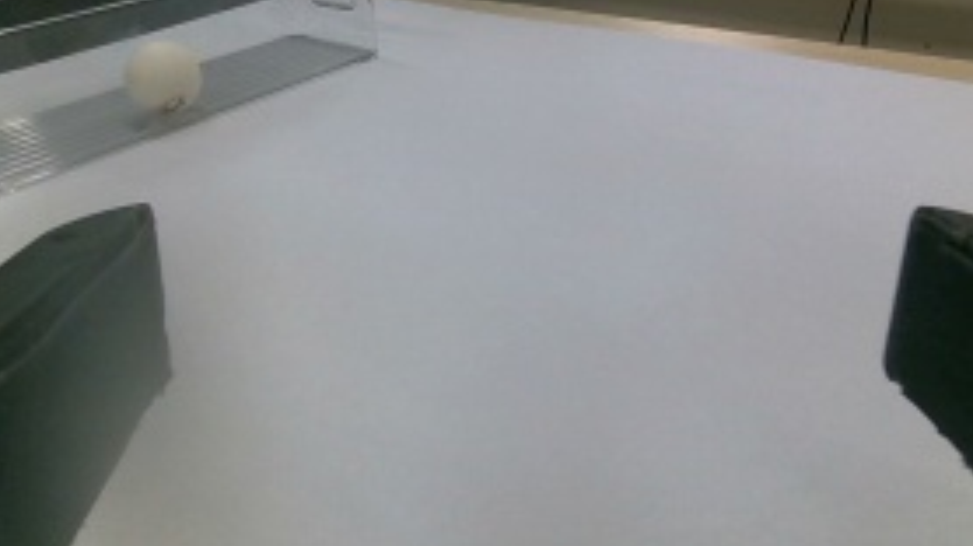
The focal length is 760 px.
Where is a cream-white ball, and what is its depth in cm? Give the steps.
Location: (162, 75)
Edges: (127, 75), (201, 75)
Span in the image = 201 - 127 = 74 px
Physical span ≈ 3.8 cm
Distance = focal length * physical span / span in the image = 760 * 3.8 / 74 = 39.0 cm
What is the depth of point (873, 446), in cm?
18.2
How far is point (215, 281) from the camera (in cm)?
27.5
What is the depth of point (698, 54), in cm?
45.0
